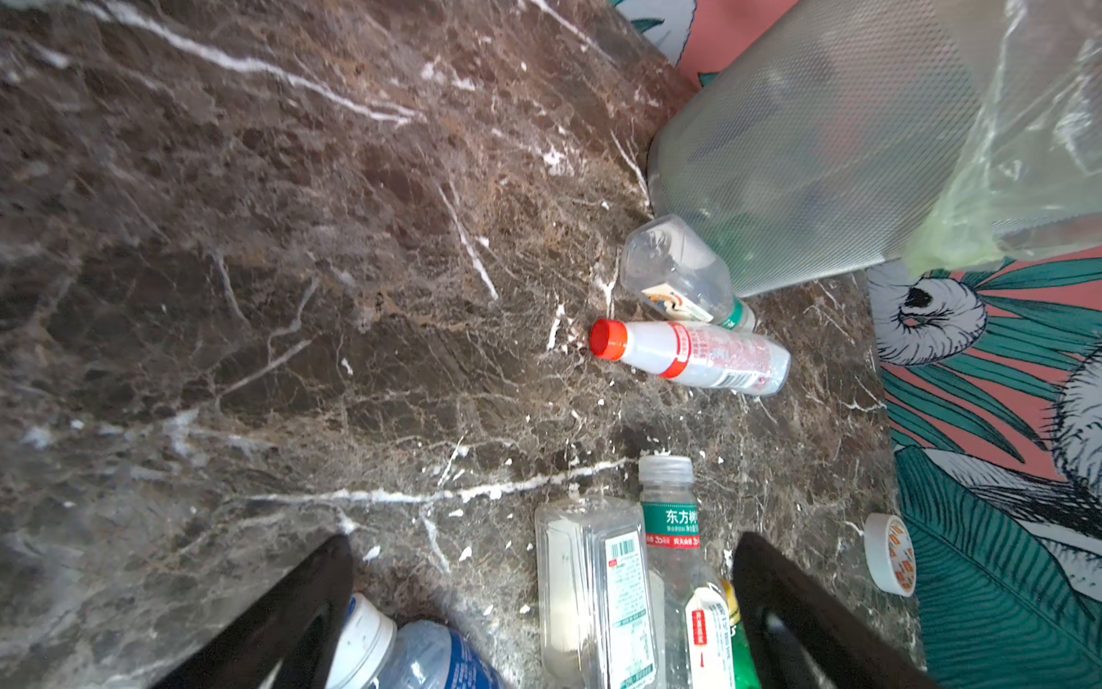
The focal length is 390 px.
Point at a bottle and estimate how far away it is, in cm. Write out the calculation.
Position in the image: (698, 355)
Edge pixels: (683, 383), (695, 323)
Apparent span = √((695 - 683)² + (383 - 323)²) = 61 px
True span ≈ 4.9 cm
Distance from the camera = focal length · true span / apparent span = 390 · 4.9 / 61 = 31.3 cm
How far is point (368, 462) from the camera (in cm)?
21.7
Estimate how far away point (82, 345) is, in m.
0.17
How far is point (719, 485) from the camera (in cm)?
37.8
